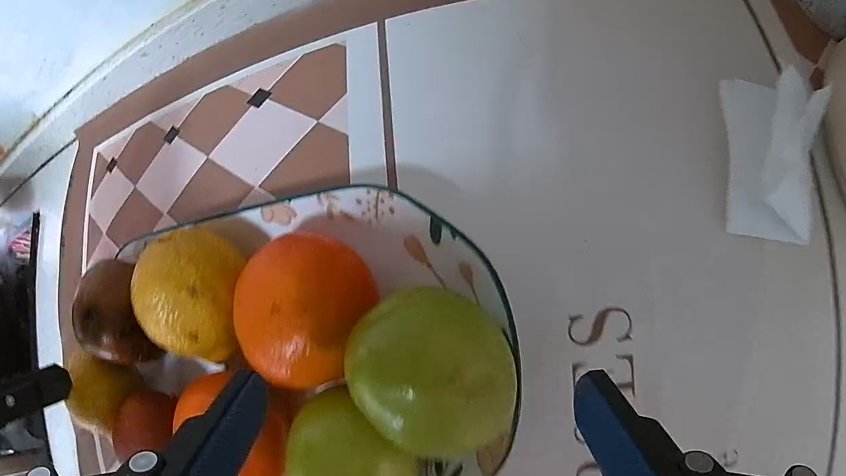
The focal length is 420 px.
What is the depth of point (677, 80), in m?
0.169
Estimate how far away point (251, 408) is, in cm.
10.0
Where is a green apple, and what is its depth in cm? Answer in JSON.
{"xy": [433, 372], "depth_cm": 11.7}
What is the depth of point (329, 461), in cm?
13.6
